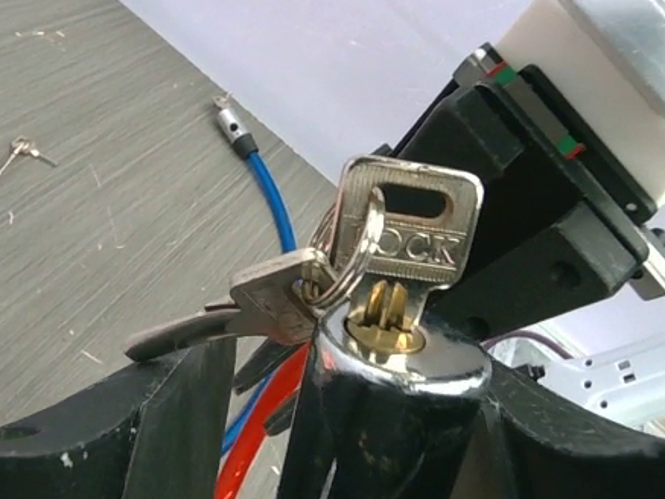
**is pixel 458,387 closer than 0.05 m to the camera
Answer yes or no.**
no

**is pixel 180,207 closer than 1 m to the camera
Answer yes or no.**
yes

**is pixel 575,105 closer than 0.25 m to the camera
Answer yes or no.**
yes

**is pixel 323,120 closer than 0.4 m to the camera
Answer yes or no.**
no

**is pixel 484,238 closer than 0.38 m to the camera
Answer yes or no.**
yes

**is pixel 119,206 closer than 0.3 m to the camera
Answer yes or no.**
no

